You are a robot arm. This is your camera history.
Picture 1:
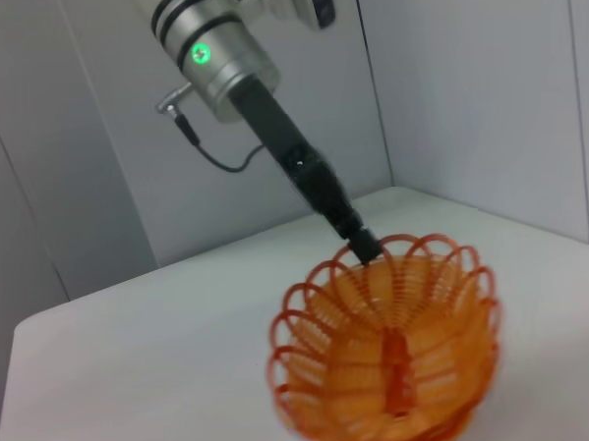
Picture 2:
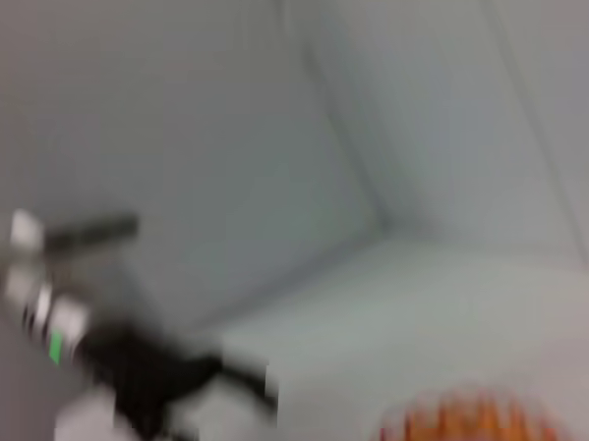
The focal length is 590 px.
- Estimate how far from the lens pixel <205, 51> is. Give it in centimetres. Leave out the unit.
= 84.6
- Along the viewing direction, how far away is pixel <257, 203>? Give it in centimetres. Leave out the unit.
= 88.2
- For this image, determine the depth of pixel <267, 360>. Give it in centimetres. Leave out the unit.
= 67.8
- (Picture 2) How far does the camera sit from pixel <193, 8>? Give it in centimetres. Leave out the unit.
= 83.6
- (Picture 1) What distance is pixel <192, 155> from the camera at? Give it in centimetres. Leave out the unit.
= 88.2
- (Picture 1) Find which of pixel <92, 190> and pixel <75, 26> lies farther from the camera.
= pixel <92, 190>
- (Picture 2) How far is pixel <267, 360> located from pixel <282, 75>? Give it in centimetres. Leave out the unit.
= 42.5
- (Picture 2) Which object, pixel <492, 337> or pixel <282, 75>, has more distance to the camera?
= pixel <282, 75>
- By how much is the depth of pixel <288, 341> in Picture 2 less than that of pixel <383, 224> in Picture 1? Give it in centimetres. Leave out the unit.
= 13.4
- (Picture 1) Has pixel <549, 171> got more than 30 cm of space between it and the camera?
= Yes
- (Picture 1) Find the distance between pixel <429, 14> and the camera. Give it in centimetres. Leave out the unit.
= 75.1
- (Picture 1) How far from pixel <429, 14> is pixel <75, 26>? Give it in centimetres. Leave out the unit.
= 45.7
